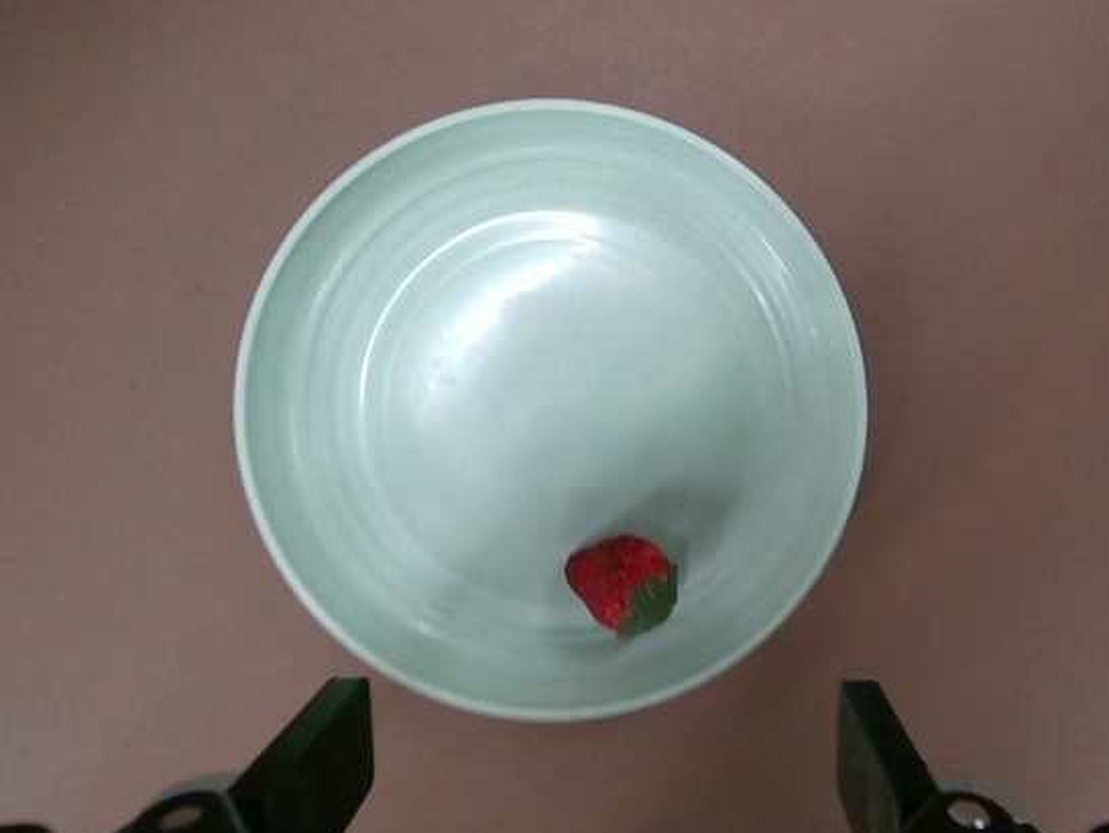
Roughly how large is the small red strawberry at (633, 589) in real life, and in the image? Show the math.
Physical size ~ 3.2 cm
Edges: (598, 545), (658, 621)
Apparent size = sqrt((658 - 598)**2 + (621 - 545)**2) = 97 px
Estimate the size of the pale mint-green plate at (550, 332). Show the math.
Physical size ~ 19.7 cm
Edges: (235, 409), (865, 409)
Apparent size = 865 - 235 = 630 px
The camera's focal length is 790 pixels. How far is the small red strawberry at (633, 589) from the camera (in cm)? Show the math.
Distance from the camera = focal length * physical size / apparent size = 790 * 3.2 / 97 = 26.1 cm
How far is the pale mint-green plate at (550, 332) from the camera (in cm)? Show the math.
Distance from the camera = focal length * physical size / apparent size = 790 * 19.7 / 630 = 24.7 cm
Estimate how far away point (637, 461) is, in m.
0.273
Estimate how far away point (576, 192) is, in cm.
25.8
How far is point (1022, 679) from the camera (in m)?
0.301
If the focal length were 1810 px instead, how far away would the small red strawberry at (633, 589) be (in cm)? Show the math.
Distance from the camera = focal length * physical size / apparent size = 1810 * 3.2 / 97 = 59.7 cm
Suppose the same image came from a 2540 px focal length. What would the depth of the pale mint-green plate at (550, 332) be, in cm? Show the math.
Distance from the camera = focal length * physical size / apparent size = 2540 * 19.7 / 630 = 79.4 cm
